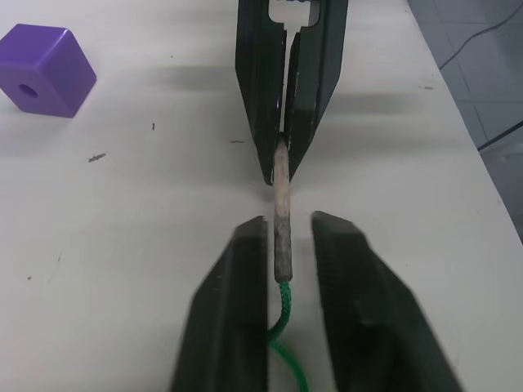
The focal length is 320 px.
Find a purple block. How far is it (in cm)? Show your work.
Position in the image: (47, 77)
Edges: (43, 114), (51, 27)
Apparent size = sqrt((51 - 43)**2 + (114 - 27)**2) = 87 px
Actual size ~ 3.9 cm
Depth = focal length * actual size / apparent size = 320 * 3.9 / 87 = 14.3 cm
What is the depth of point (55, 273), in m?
0.111
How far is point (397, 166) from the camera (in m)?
0.132
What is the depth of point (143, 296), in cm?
10.5
